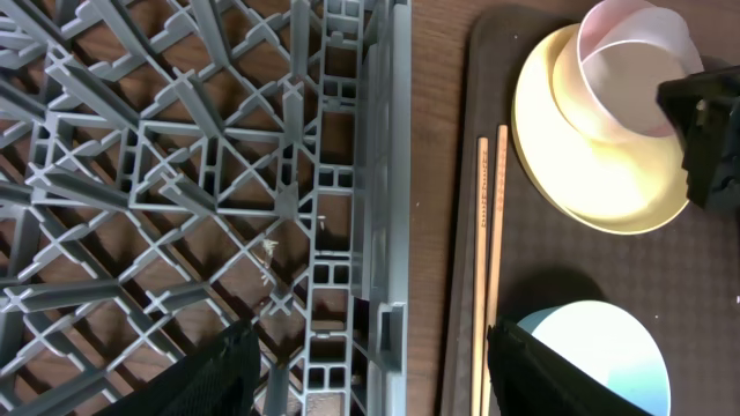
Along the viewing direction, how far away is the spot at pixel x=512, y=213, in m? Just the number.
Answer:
0.303
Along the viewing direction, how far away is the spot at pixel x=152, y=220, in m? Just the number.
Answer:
0.246
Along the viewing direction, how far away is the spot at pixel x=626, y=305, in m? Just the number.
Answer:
0.312
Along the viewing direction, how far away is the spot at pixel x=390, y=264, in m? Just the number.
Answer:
0.181
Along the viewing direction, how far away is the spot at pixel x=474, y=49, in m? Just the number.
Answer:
0.316
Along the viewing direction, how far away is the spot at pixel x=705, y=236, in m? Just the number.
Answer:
0.339
